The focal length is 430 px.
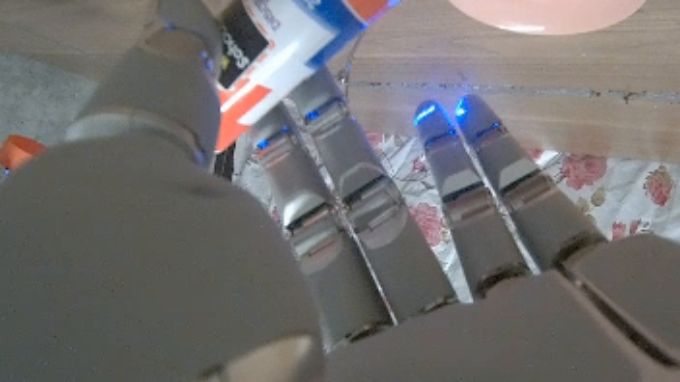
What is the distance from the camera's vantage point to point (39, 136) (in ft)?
2.75

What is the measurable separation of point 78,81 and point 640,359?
967 millimetres

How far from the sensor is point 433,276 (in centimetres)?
10.6

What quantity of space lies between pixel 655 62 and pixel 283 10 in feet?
0.85

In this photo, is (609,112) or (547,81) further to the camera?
(609,112)

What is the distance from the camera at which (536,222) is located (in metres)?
0.10

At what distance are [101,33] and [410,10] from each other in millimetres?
394

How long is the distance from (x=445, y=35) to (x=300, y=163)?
0.677ft

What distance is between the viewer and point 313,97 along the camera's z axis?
0.474ft

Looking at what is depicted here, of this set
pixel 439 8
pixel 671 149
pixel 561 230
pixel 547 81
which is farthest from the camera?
pixel 671 149

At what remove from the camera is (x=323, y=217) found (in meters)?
0.13

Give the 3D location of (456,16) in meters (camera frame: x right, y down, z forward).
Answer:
(0.075, -0.102, 0.268)

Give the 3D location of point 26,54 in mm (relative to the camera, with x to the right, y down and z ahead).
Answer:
(-473, -193, 790)

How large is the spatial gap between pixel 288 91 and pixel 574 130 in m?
0.42

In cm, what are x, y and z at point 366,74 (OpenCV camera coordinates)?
(3.0, -10.7, 43.9)

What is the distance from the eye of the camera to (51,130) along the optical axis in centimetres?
84.9

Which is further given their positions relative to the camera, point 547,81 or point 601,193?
point 601,193

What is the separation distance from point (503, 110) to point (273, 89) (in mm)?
373

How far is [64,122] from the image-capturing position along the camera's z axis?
2.829 ft

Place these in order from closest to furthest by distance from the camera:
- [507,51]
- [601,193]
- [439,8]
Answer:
1. [439,8]
2. [507,51]
3. [601,193]

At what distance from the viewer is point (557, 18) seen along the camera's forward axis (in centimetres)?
21.7

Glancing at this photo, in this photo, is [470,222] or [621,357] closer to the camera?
[621,357]

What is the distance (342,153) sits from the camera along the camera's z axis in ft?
0.44
